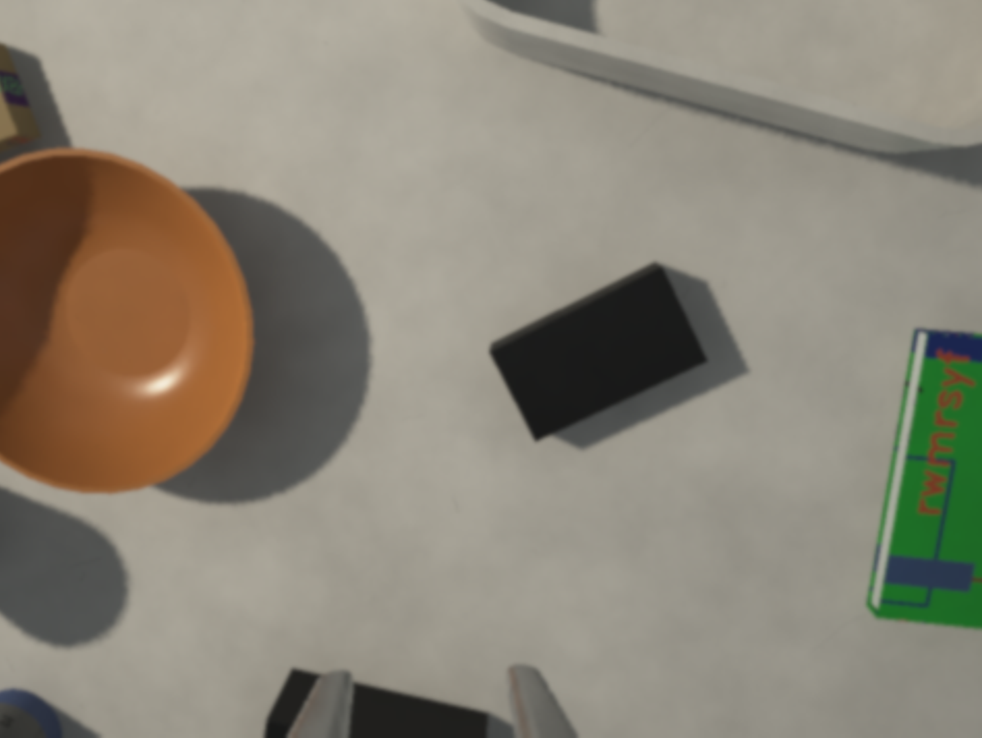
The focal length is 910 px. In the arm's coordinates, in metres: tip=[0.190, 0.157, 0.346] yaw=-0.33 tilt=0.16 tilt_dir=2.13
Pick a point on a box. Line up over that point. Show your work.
Box: at (597, 351)
Where the gripper would land: (494, 370)
Gap right in the picture ~ 0.050 m
Gap up in the picture ~ 0.014 m
Picture right, in the arm's axes = (cos(yaw), sin(yaw)) = (cos(-0.33), sin(-0.33)) = (0.946, -0.324)
Picture up, in the arm's axes = (-sin(yaw), cos(yaw)) = (0.324, 0.946)
Move = gap right * picture right + gap up * picture up = 0.050 * (0.946, -0.324) + 0.014 * (0.324, 0.946) = (0.052, -0.003) m
New position = tip + move = (0.190, 0.157) + (0.052, -0.003) = (0.242, 0.154) m
Length of the move = sqrt(0.052**2 + (-0.003)**2) = 0.052 m
Already lined up (within 0.02 m)? 0.052 >= 0.02, so no
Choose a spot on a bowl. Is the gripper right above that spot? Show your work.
Bowl: at (85, 320)
Where the gripper would land: (494, 370)
Gap right in the picture ~ -0.212 m
Gap up in the picture ~ 0.027 m
Picture right, in the arm's axes = (cos(yaw), sin(yaw)) = (cos(-0.33), sin(-0.33)) = (0.946, -0.324)
Picture up, in the arm's axes = (-sin(yaw), cos(yaw)) = (0.324, 0.946)
Move = gap right * picture right + gap up * picture up = -0.212 * (0.946, -0.324) + 0.027 * (0.324, 0.946) = (-0.192, 0.094) m
New position = tip + move = (0.190, 0.157) + (-0.192, 0.094) = (-0.002, 0.251) m
Length of the move = sqrt((-0.192)**2 + 0.094**2) = 0.214 m
Lined up (within 0.02 m)? 0.214 >= 0.02, so no
